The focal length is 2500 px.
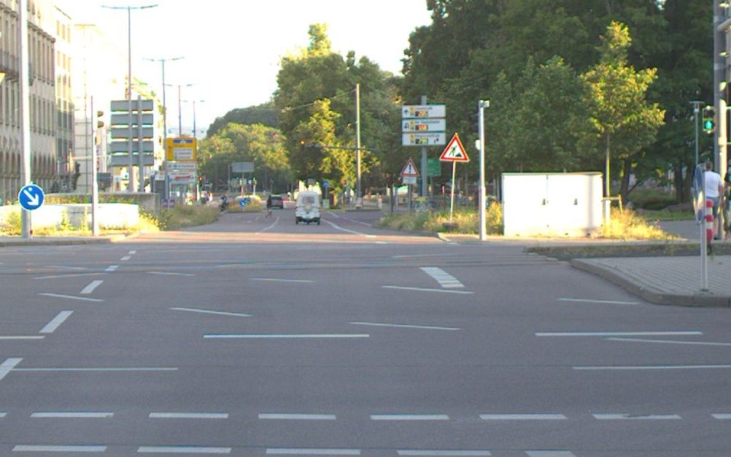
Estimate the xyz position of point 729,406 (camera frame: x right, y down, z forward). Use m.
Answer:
(2.44, 1.19, 16.88)

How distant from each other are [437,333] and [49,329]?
12.8 ft

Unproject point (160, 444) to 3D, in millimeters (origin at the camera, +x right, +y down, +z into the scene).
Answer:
(-1201, 1258, 14604)

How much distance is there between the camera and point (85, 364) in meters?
20.0

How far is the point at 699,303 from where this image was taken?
83.9ft

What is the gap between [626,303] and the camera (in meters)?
27.1

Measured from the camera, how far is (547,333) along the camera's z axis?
76.8 feet

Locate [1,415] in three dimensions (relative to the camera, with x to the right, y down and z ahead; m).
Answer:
(-2.38, 1.21, 16.27)

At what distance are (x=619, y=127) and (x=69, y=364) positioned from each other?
5311 centimetres

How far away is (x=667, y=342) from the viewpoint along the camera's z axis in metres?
22.2

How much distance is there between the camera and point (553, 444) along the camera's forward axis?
584 inches

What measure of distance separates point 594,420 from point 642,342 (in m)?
6.35

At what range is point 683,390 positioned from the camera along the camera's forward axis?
18.0 metres

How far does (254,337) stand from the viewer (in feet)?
75.9

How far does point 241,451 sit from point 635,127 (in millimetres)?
58863

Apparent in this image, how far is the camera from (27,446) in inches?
571
